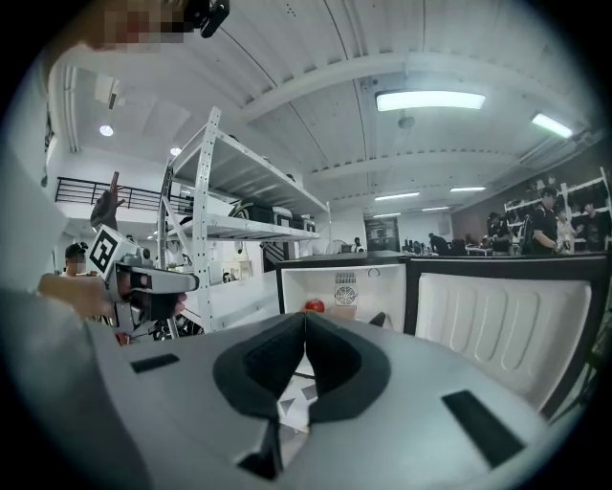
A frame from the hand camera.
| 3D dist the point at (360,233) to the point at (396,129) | 376 centimeters. |
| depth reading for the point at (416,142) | 178 centimeters. |
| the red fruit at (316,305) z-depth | 58 centimeters. |
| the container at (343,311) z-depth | 54 centimeters. |
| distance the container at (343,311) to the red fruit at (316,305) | 12 centimeters. |
